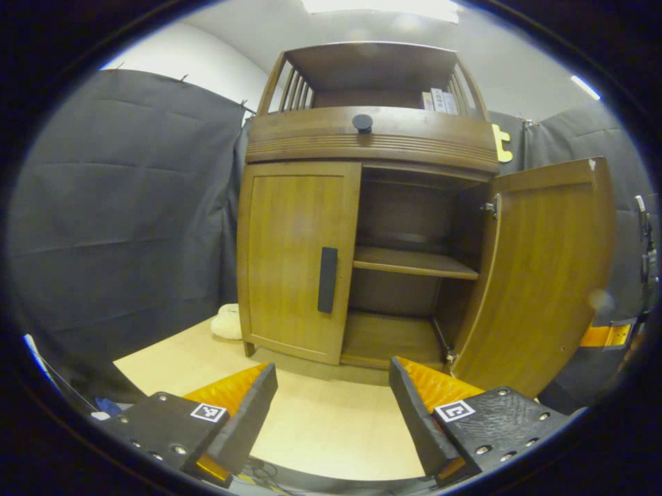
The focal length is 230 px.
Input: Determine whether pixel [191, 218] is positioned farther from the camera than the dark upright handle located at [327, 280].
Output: yes
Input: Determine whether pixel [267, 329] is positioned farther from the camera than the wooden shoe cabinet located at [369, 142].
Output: yes
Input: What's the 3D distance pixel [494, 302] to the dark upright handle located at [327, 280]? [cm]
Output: 33.0 cm
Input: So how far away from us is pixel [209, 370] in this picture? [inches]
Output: 17.9 in
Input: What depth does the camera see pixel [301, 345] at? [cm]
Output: 50.1 cm
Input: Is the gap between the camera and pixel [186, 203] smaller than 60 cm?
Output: no
